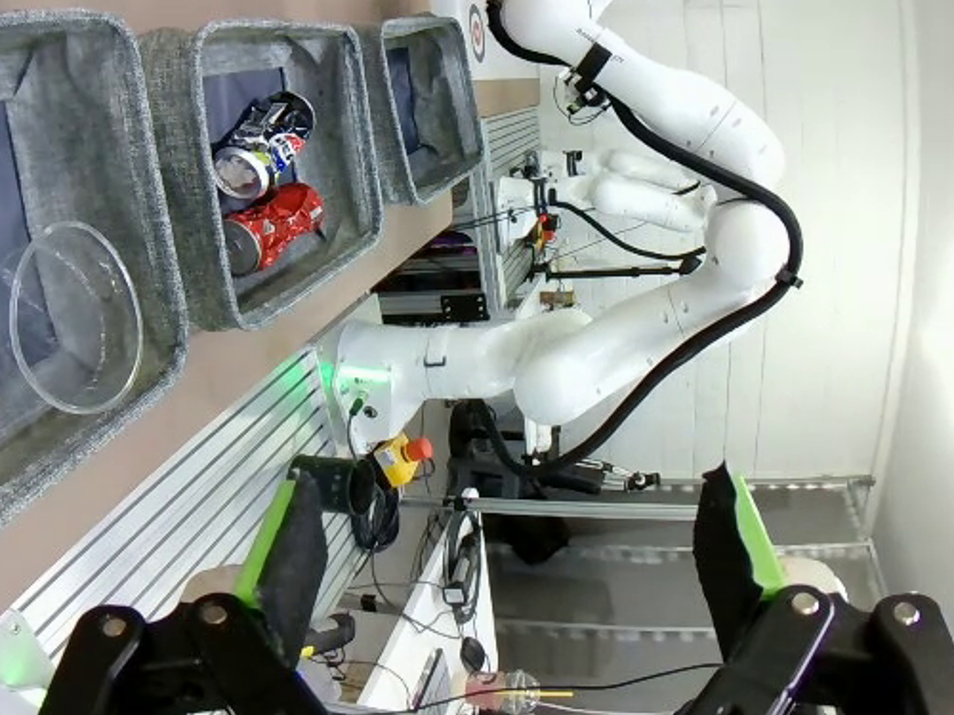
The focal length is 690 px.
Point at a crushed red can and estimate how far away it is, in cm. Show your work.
Pixel: (262, 229)
Endpoints: (259, 205), (283, 248)
Span in the image = √((283 − 259)² + (248 − 205)²) = 49 px
Real span ≈ 4.2 cm
Distance from the camera = focal length × real span / span in the image = 690 × 4.2 / 49 = 59.1 cm
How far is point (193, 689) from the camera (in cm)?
9.0
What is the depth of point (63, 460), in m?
0.30
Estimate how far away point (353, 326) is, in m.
1.08
